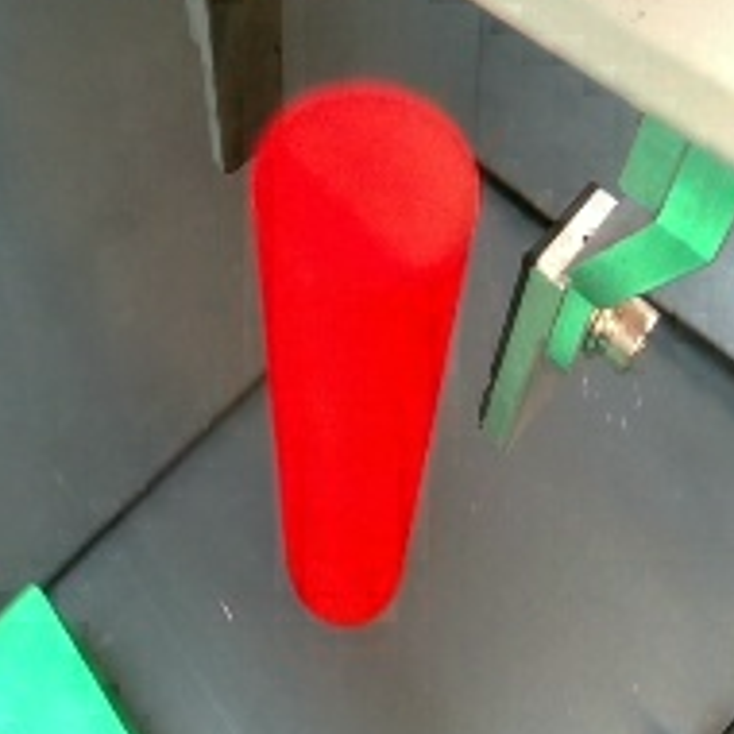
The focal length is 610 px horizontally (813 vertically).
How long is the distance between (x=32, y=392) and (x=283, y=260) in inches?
5.95

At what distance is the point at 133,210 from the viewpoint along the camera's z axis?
0.244m

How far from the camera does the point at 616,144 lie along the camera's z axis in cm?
32.4

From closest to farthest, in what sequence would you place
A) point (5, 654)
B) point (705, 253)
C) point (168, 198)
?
point (705, 253)
point (5, 654)
point (168, 198)

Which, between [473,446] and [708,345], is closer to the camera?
[473,446]

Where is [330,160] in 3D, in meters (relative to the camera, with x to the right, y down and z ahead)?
(-0.008, -0.034, 0.134)

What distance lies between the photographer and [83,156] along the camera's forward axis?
0.760 feet

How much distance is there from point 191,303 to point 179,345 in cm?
1.5

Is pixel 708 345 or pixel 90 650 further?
pixel 708 345

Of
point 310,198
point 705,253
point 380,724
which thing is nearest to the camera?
point 705,253

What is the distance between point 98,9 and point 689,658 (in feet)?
0.990

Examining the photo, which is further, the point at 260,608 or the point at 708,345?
the point at 708,345

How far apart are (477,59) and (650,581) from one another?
227 mm

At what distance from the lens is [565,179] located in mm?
336

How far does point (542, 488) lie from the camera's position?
273 millimetres

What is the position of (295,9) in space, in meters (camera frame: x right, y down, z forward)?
(-0.034, -0.126, 0.283)

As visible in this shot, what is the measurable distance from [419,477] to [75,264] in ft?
0.490

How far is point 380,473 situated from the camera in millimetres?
163

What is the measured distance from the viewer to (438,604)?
24.6 centimetres

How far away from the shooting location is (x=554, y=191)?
1.111 feet

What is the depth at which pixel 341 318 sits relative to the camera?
4.89 inches

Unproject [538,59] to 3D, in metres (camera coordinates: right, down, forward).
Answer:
(0.094, -0.126, 0.340)

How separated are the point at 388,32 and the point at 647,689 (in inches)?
9.99
